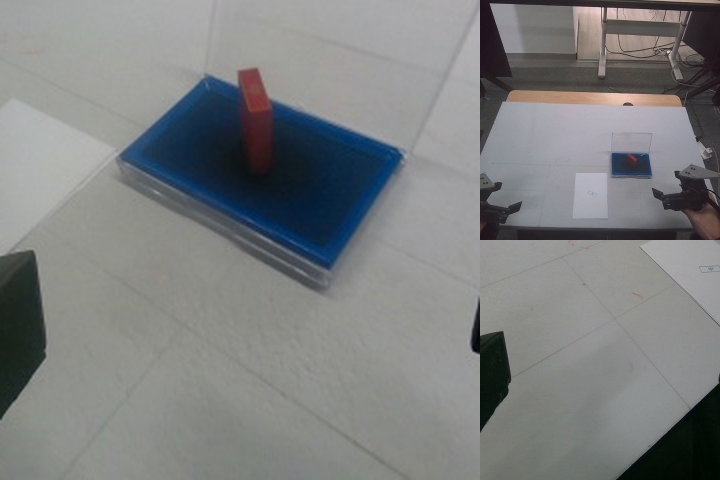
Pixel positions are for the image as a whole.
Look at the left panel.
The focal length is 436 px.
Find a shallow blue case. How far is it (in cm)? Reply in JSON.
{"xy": [314, 197], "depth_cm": 21.9}
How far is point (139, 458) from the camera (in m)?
0.173
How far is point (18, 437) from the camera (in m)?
0.182
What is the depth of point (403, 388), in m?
0.179
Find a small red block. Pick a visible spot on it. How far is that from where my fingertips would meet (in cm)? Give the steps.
Where the fingertips would meet: pixel (251, 264), depth ≈ 11.2 cm
Small red block: pixel (255, 119), depth ≈ 19.7 cm
Ahead = object depth - fingertip depth = 19.7 - 11.2 = 8.5 cm
Right of the fingertips ≈ 0.8 cm
Down from the fingertips ≈ -6.1 cm
Distance = √(ahead² + right² + down²) = √(8.5² + 0.8² + (-6.1)²) = 10.5 cm
